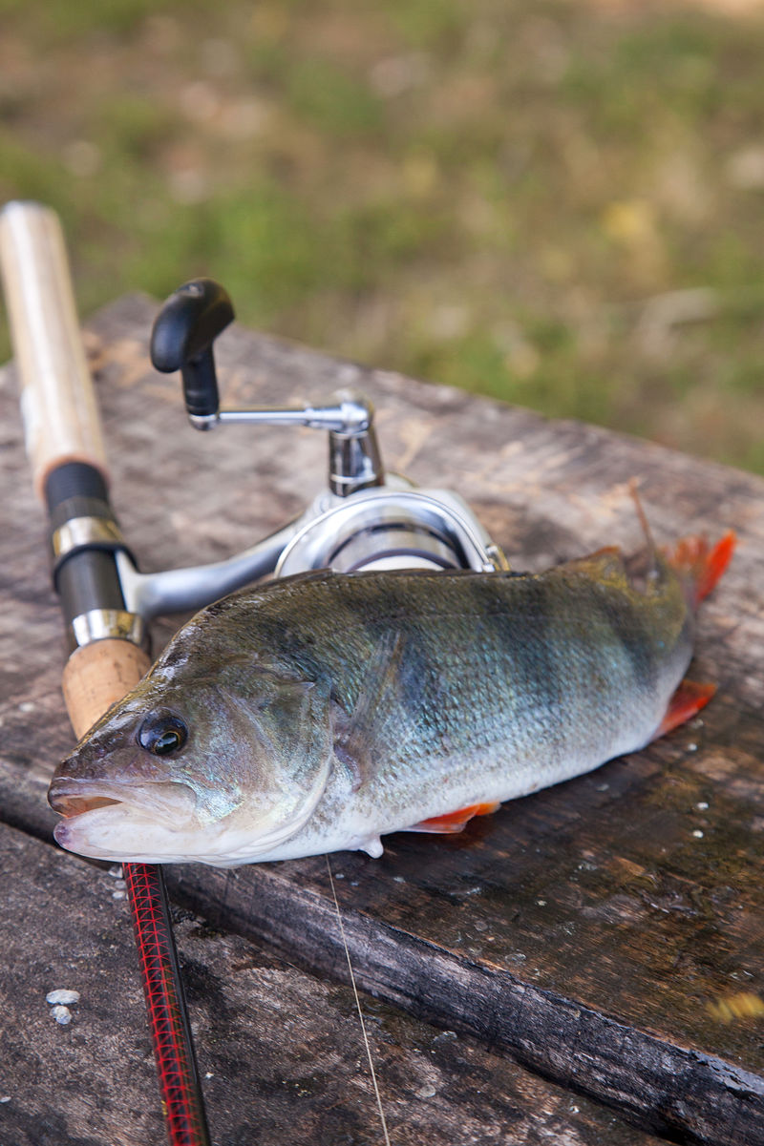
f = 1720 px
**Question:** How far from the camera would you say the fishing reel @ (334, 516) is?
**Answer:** ~57.7 centimetres

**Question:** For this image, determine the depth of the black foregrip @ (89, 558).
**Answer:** ~60.7 centimetres

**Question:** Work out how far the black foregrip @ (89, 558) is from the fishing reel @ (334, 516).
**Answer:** ~9.4 centimetres

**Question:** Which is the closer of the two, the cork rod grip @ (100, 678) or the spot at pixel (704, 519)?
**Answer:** the cork rod grip @ (100, 678)

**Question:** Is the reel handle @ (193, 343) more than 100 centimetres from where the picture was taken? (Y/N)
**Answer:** N

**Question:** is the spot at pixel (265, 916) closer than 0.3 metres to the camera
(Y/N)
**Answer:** N

